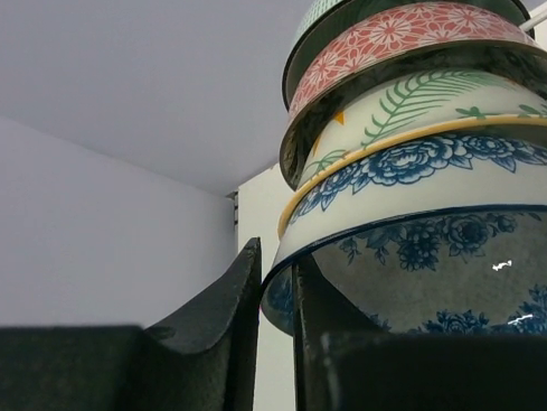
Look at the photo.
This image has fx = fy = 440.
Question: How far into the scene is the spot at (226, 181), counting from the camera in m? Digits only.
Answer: 0.788

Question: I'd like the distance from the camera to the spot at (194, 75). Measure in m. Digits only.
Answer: 0.554

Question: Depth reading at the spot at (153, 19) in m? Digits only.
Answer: 0.477

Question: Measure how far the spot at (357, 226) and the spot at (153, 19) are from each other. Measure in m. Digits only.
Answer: 0.450

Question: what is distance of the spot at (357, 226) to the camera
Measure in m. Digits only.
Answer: 0.108

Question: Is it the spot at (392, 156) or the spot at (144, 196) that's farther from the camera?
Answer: spot at (144, 196)

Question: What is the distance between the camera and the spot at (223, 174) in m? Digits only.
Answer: 0.764

